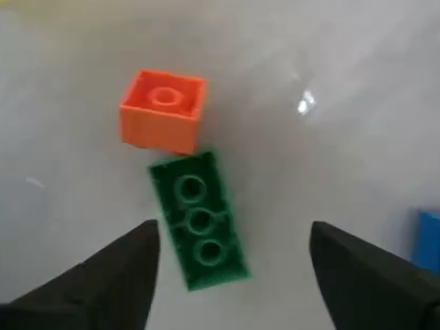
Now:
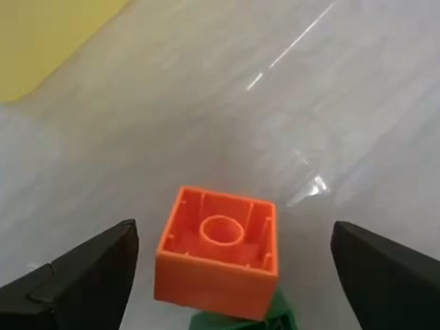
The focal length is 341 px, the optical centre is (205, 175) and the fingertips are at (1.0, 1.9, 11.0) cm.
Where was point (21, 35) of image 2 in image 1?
out of view
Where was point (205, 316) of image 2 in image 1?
[162, 157]
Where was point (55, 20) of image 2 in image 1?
out of view
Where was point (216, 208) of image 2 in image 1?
[164, 83]
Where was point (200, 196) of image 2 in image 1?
[155, 73]
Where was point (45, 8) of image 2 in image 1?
out of view
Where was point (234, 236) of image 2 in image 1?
[174, 99]
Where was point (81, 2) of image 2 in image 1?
out of view
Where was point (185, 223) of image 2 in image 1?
[140, 91]
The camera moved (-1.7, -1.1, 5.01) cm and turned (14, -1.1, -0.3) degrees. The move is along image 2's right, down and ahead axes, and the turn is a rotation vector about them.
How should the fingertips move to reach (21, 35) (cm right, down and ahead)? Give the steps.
Same point in image 1: out of view, so can't triangulate
Depth by eye ~ 10.7 cm
Right of the camera = (x - centre x) * depth / focal length = (21 - 205) * 10.7 / 341 = -5.8 cm
Down from the camera = (y - centre y) * depth / focal length = (35 - 175) * 10.7 / 341 = -4.4 cm
From the fingertips = (right, down, depth) - fingertips = (-5.8, -4.4, 10.7) - (1.0, 1.9, 11.0) = (-6.8, -6.3, -0.3) cm
Between the fingers? no
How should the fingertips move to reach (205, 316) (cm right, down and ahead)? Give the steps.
Same point in image 1: (162, 157)
Lens distortion: small
Corrected for the turn = (162, 157) rotated by (-14, 1.1, 0.3) degrees = (168, 241)
Shift in y = 241 - 316 = -75 px
Pixels from centre = 241 - 175 = 66 px
Depth = (focal length * move down - pixels from centre * move ahead) / shift = (341 * (-1.1) - 66 * 5.01) / (-75) = (-375.1 - 330.66) / (-75) = -705.76 / (-75) = 9.4 cm
Right of the camera = (x - centre x) * depth / focal length = (205 - 205) * 9.4 / 341 = 0.0 cm
Down from the camera = (y - centre y) * depth / focal length = (316 - 175) * 9.4 / 341 = 3.9 cm
From the fingertips = (right, down, depth) - fingertips = (0.0, 3.9, 9.4) - (1.0, 1.9, 11.0) = (-1.0, 2.0, -1.6) cm
Between the fingers? maybe
